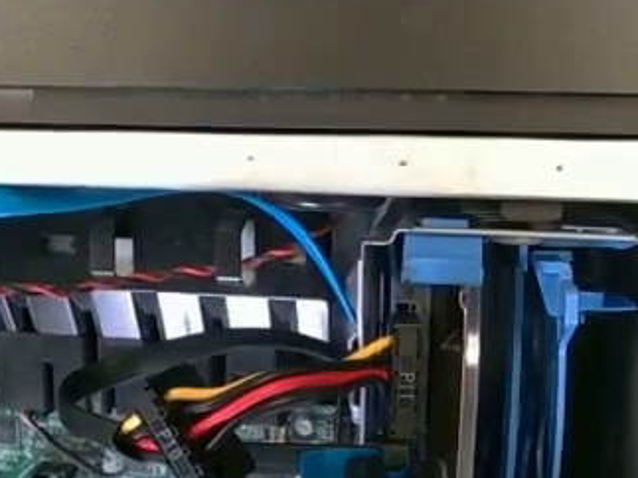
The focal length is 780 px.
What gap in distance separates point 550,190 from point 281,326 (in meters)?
0.108

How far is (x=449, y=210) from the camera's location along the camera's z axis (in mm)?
163

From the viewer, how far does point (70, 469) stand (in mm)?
327

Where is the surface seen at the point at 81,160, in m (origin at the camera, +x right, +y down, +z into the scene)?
(-0.046, -0.015, 0.153)

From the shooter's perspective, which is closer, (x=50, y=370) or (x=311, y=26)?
(x=311, y=26)

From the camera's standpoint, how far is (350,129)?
0.144m

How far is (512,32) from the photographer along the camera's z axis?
136 millimetres

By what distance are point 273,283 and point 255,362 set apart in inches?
1.04

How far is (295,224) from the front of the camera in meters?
0.200

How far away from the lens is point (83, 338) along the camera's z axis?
24.0 cm

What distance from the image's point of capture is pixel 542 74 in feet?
0.445

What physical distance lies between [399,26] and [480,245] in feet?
0.152

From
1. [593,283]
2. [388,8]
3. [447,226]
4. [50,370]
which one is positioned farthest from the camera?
[50,370]

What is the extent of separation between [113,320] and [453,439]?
4.53 inches

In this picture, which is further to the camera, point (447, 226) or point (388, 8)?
point (447, 226)

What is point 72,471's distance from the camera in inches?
12.87

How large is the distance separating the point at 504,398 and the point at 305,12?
0.379 feet

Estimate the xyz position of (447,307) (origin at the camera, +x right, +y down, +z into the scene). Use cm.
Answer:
(2.7, 1.5, 16.5)

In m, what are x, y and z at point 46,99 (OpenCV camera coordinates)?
(-0.053, -0.027, 0.152)

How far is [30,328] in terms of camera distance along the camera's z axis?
0.245 meters

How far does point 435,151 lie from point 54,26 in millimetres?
75

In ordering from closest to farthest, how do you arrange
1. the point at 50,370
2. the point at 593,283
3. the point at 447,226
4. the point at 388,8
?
the point at 388,8, the point at 447,226, the point at 593,283, the point at 50,370

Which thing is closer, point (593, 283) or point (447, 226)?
point (447, 226)
